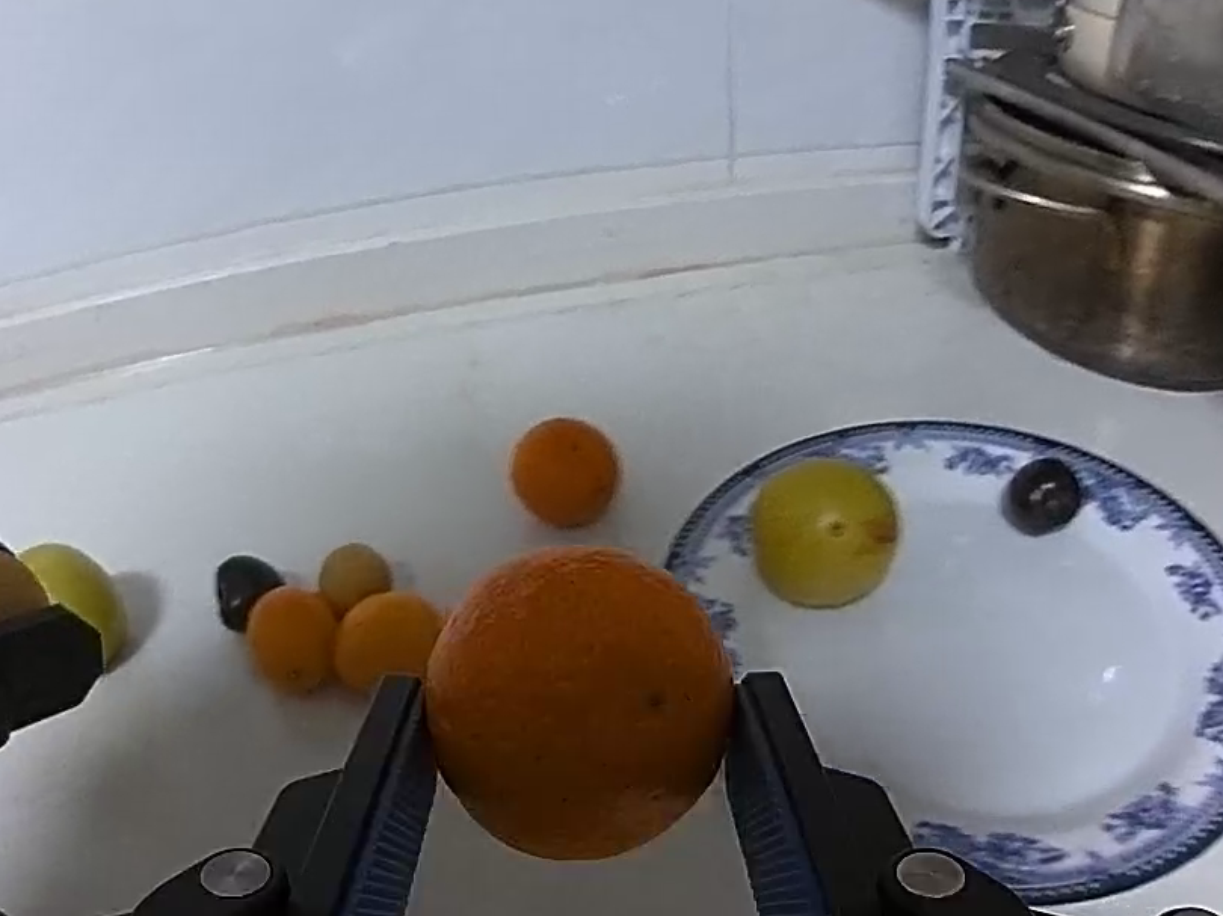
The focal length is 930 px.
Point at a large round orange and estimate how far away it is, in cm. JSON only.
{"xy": [579, 687], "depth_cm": 9.8}
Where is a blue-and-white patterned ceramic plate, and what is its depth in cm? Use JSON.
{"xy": [1065, 706], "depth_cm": 25.5}
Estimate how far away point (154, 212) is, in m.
0.451
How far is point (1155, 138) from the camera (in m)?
0.336
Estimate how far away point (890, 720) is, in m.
0.259
